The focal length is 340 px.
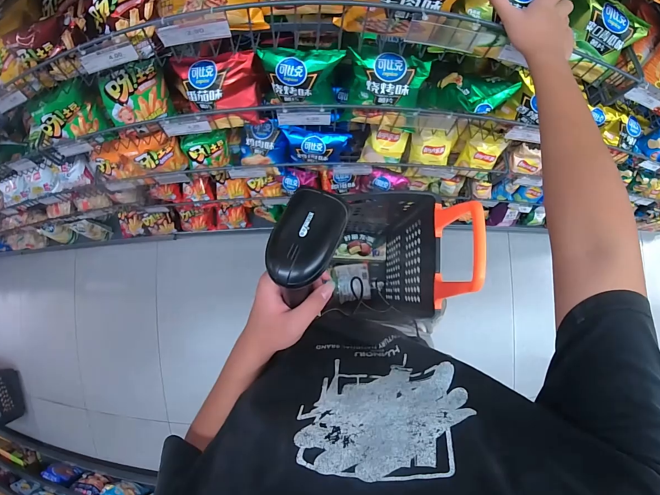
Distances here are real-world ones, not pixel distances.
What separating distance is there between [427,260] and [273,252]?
75.4 cm

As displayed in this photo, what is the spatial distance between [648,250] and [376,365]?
230.0cm

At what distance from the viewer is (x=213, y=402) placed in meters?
0.394

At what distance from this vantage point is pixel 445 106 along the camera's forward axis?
578mm

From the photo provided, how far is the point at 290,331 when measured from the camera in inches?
14.70

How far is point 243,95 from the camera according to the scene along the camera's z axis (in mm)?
594

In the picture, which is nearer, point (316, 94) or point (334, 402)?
point (334, 402)

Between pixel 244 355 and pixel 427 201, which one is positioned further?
pixel 427 201

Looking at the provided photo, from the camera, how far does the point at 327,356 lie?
0.411m

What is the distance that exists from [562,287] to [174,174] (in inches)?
34.73

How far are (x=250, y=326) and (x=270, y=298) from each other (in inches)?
1.88

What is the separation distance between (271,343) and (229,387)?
0.088 metres

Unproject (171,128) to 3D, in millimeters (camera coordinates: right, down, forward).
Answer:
(-325, -238, 604)

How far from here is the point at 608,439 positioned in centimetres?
15.5

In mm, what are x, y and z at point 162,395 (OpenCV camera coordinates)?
(-805, 650, 1334)

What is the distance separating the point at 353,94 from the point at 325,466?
61.4 centimetres

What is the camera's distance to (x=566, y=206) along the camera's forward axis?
0.918 feet

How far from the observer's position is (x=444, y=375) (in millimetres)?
336

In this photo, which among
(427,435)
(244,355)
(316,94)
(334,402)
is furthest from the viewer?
(316,94)

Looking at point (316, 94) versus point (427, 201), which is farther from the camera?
point (427, 201)

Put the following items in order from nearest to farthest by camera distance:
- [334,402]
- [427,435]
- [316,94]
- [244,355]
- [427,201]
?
1. [427,435]
2. [334,402]
3. [244,355]
4. [316,94]
5. [427,201]

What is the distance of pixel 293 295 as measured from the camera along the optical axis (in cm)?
37.2

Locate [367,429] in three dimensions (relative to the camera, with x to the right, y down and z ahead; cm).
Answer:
(2.9, 16.7, 28.0)
